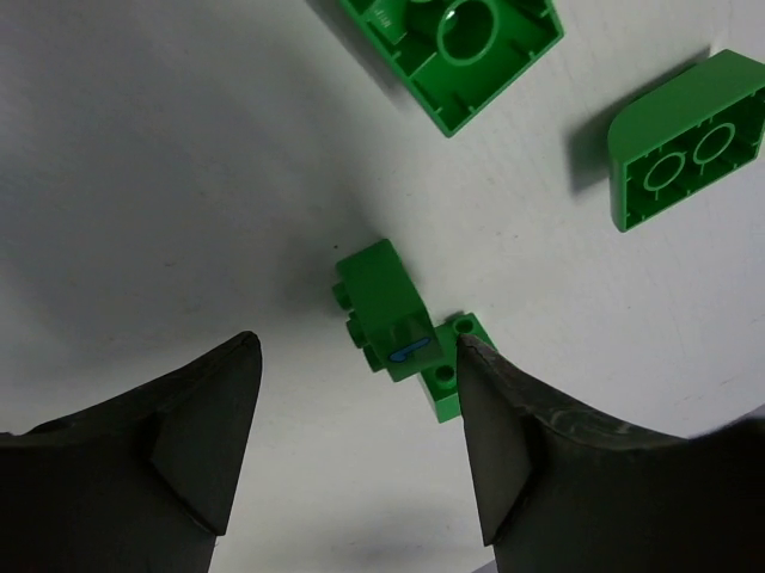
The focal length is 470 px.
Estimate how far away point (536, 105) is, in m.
0.135
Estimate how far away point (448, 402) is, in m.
0.180
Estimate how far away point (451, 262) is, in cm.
17.1
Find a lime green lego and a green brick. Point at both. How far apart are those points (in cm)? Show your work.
Lime green lego: at (691, 131), depth ≈ 13.6 cm
Green brick: at (389, 321), depth ≈ 13.3 cm
Difference in the image plane ≈ 10.5 cm
Depth difference = 13.6 - 13.3 = 0.3 cm
Straight-line distance = sqrt(difference in the image plane^2 + depth difference^2) = sqrt(10.5^2 + 0.3^2) = 10.5 cm
